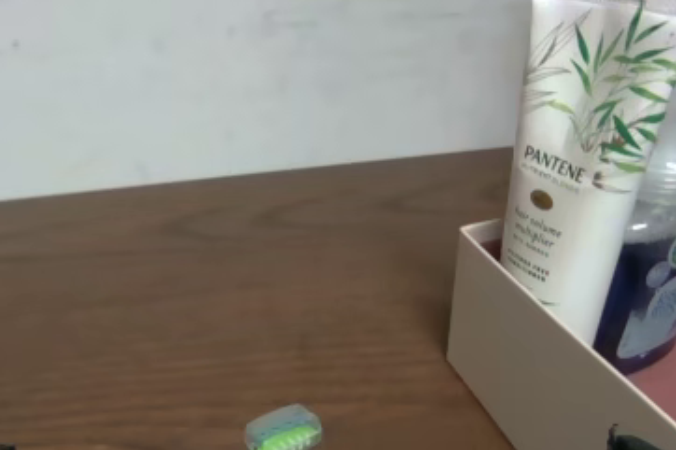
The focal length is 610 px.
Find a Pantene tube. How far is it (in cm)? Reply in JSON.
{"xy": [613, 30], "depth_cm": 24.3}
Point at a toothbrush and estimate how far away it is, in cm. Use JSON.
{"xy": [284, 432], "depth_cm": 31.7}
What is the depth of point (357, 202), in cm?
56.2
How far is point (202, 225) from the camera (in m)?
0.539
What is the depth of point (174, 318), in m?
0.423
